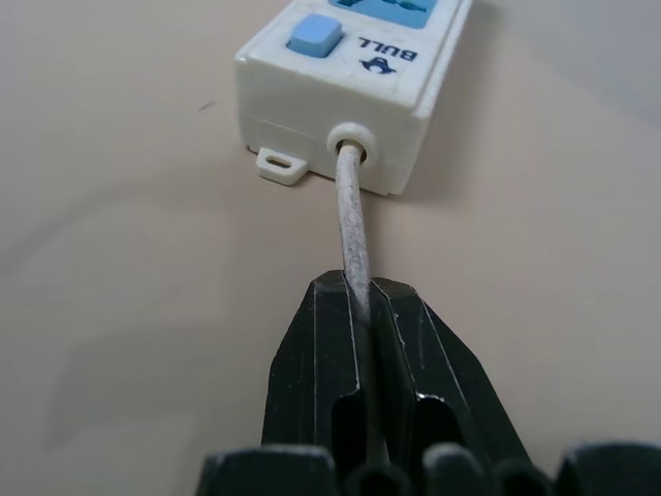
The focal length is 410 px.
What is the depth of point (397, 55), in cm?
12.6
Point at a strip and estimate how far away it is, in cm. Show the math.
Location: (351, 72)
Edge pixels: (238, 97), (437, 97)
Size in the image = 437 - 238 = 199 px
Physical size ≈ 6.2 cm
Distance = focal length * physical size / size in the image = 410 * 6.2 / 199 = 12.8 cm
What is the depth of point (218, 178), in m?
0.139
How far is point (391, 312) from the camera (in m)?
0.073
